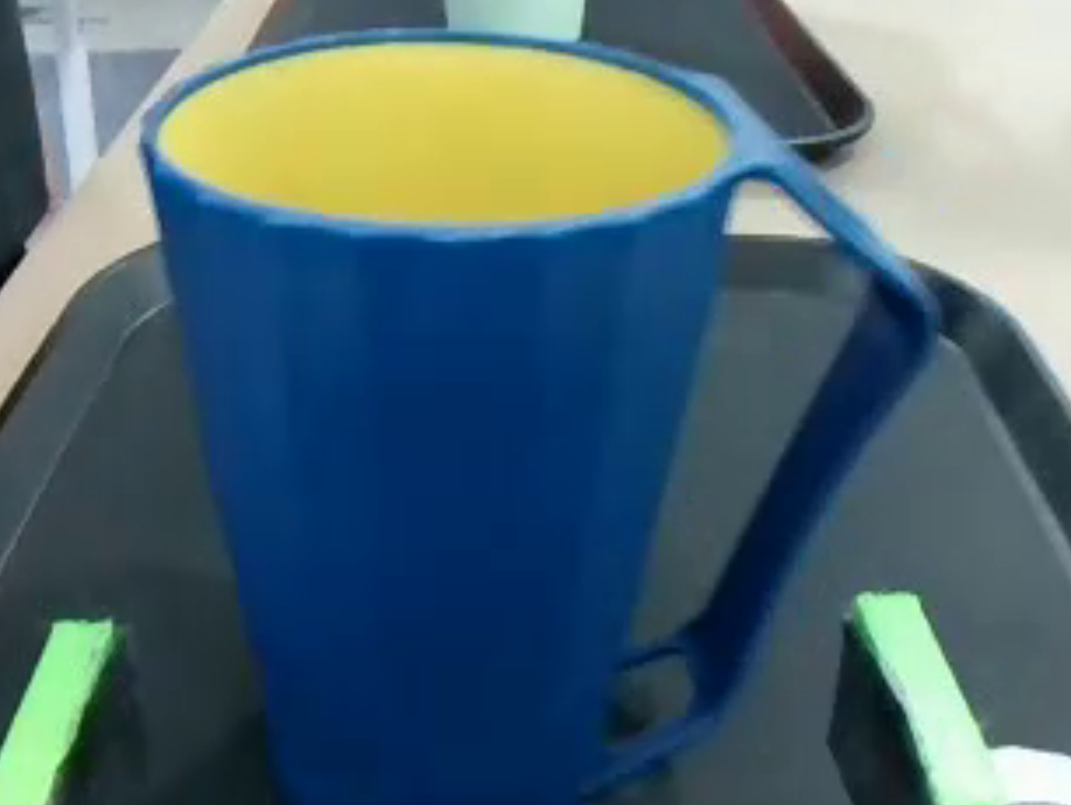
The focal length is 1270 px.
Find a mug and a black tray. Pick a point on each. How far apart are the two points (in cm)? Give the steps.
Mug: pixel (446, 243), depth ≈ 13.0 cm
Black tray: pixel (687, 8), depth ≈ 66.4 cm
Difference across the image ≈ 18.3 cm
Depth difference = 66.4 − 13.0 = 53.4 cm
Total distance = √(difference across the image² + depth difference²) = √(18.3² + 53.4²) = 56.4 cm
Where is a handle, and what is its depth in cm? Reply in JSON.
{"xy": [883, 355], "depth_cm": 17.9}
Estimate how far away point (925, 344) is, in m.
0.173
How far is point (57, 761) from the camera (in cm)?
10.6
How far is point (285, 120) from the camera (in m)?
0.180
